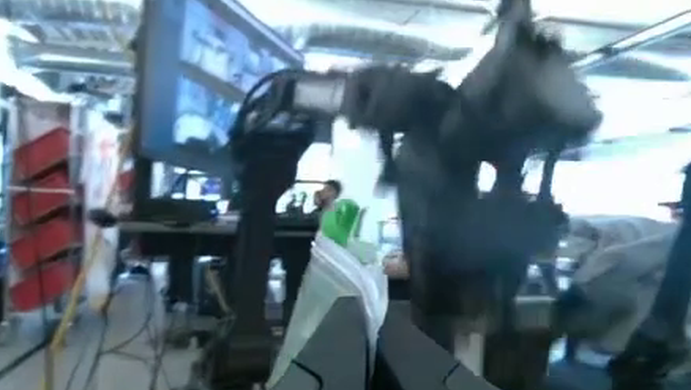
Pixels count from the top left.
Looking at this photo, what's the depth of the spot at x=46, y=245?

129.1 inches.

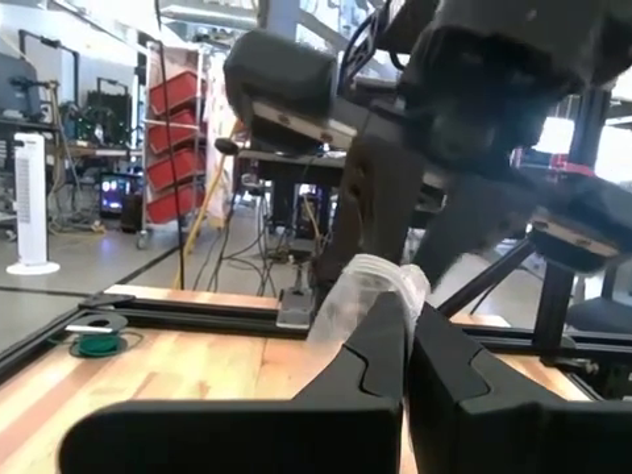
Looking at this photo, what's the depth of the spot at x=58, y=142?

149.1 inches.

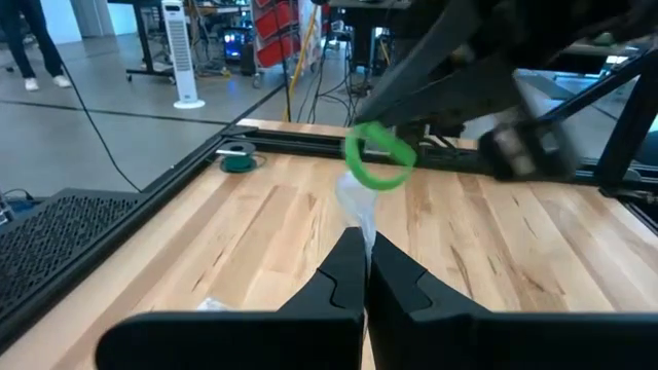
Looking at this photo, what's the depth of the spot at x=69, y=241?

25.2 inches.

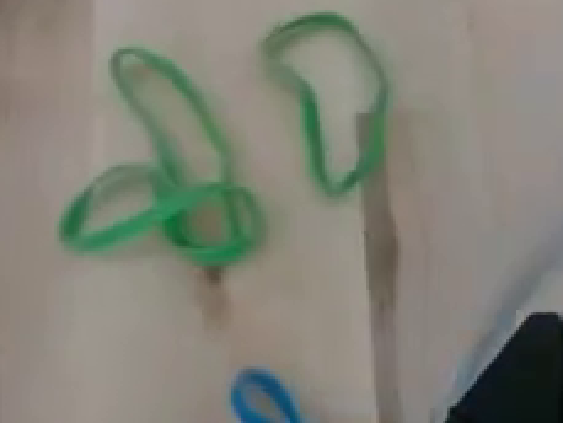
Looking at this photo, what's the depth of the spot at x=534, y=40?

11.2 inches.

